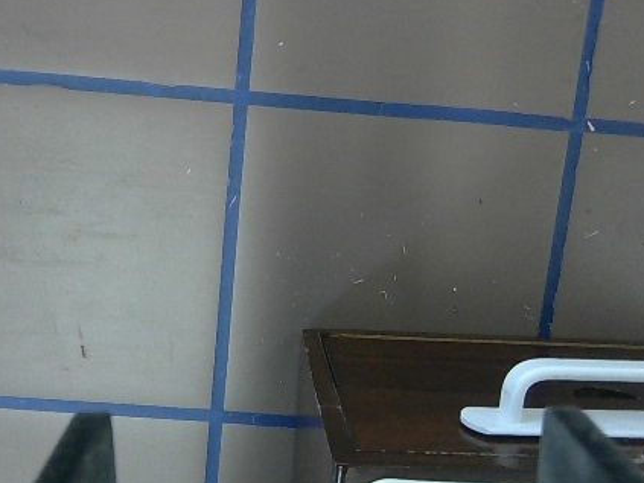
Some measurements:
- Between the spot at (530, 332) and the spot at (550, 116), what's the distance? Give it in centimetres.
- From the spot at (530, 332) to the spot at (550, 116) it is 15.8cm.
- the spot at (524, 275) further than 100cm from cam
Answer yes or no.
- No.
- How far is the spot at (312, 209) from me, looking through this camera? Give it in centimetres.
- The camera is separated from the spot at (312, 209) by 50.7cm.
